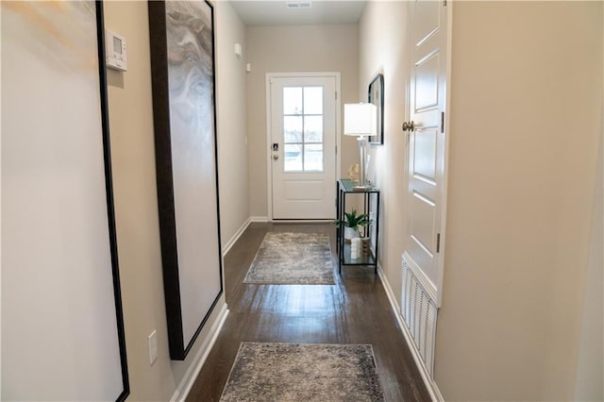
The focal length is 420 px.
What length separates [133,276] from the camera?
146 cm

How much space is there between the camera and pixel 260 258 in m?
4.20

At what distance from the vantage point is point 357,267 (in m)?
3.89

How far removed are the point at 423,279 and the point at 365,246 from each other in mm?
1911

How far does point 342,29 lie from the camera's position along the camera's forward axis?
18.5 feet

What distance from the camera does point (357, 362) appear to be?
2240 millimetres

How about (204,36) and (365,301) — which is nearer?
(204,36)

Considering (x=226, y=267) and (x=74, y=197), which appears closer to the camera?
(x=74, y=197)

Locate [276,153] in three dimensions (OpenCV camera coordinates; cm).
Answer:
(-35, -67, 590)

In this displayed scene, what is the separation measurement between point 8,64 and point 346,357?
203 centimetres

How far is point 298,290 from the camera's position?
3.31 m

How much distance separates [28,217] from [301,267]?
122 inches

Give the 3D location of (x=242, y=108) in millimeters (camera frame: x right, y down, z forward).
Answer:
(-781, -1199, 5457)

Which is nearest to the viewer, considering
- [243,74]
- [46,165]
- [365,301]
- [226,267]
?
[46,165]

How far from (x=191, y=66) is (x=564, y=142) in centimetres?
153

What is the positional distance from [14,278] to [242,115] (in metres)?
4.80

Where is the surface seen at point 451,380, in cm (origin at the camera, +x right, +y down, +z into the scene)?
(61, 73, 171)

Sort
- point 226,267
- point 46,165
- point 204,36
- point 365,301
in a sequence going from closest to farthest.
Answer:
point 46,165, point 204,36, point 365,301, point 226,267

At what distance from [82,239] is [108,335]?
0.32 metres

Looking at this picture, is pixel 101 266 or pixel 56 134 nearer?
pixel 56 134

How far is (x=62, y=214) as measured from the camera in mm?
1005

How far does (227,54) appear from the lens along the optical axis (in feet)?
15.0

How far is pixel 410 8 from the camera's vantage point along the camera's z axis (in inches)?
93.0
